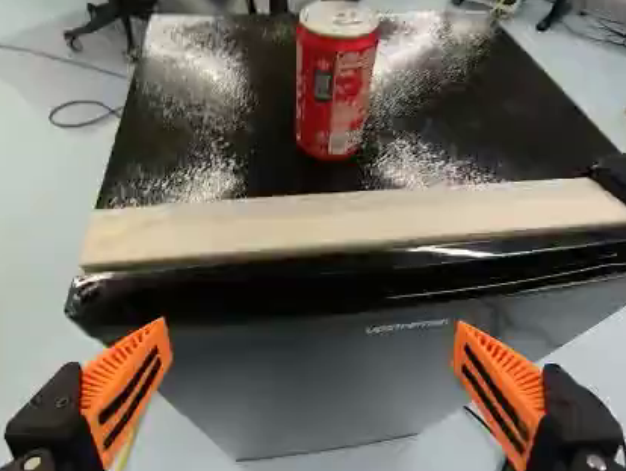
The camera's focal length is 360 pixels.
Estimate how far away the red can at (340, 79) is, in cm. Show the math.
Actual size ≈ 5.5 cm
Endpoints: (296, 78), (371, 80)
Apparent size = sqrt((371 - 296)^2 + (80 - 78)^2) = 75 px
Depth = focal length * actual size / apparent size = 360 * 5.5 / 75 = 26.4 cm
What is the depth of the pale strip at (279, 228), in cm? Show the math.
Actual size ≈ 42.8 cm
Endpoints: (82, 244), (622, 202)
Apparent size = sqrt((622 - 82)^2 + (244 - 202)^2) = 542 px
Depth = focal length * actual size / apparent size = 360 * 42.8 / 542 = 28.4 cm
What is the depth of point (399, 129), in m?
0.354
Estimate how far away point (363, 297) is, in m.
0.262
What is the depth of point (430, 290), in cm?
26.8
